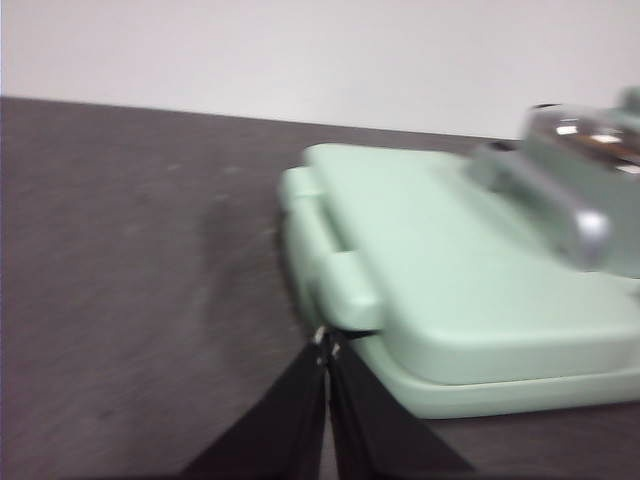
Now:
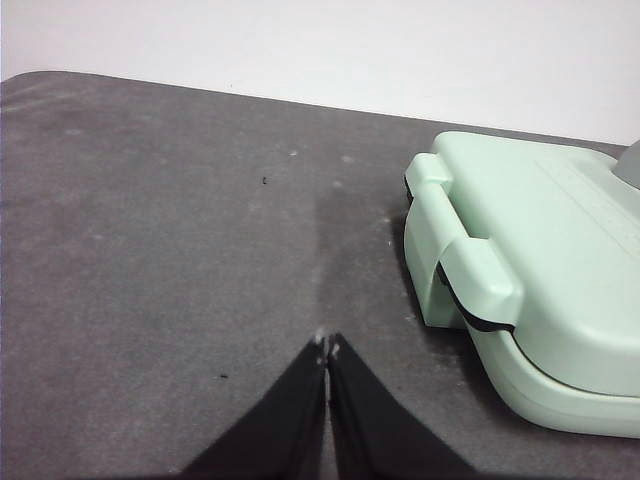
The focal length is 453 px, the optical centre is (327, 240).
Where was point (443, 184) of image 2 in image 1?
[314, 198]
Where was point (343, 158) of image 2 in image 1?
[226, 169]
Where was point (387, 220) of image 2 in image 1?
[273, 231]
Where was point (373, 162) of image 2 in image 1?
[257, 171]
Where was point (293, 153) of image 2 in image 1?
[172, 167]
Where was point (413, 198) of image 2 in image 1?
[286, 214]
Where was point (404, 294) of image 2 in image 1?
[289, 305]
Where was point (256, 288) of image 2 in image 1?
[137, 318]
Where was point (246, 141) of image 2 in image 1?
[121, 157]
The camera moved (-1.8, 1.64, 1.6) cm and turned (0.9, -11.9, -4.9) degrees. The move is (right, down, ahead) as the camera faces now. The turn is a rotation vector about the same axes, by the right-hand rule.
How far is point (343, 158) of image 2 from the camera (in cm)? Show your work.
Same point in image 1: (226, 169)
Lens distortion: small
Without the rotation = (226, 169) rotated by (-0.9, 11.9, 4.9) degrees = (328, 174)
Parallax in y = 174 - 158 = 16 px
Pixels from centre = 174 - 240 = -66 px
Depth = (focal length * move down - pixels from centre * move ahead) / parallax = (453 * 1.64 - (-66) * 1.6) / 16 = (742.92 - (-105.6)) / 16 = 848.52 / 16 = 53.0 cm
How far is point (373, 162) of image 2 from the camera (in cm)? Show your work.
Same point in image 1: (257, 171)
Lens distortion: small
Without the rotation = (257, 171) rotated by (-0.9, 11.9, 4.9) degrees = (357, 177)
Parallax in x = 357 - 373 = -16 px
Pixels from centre = 357 - 327 = 30 px
Depth = (focal length * move right - pixels from centre * move ahead) / parallax = (453 * (-1.8) - 30 * 1.6) / (-16) = (-815.4 - 48) / (-16) = -863.4 / (-16) = 54.0 cm
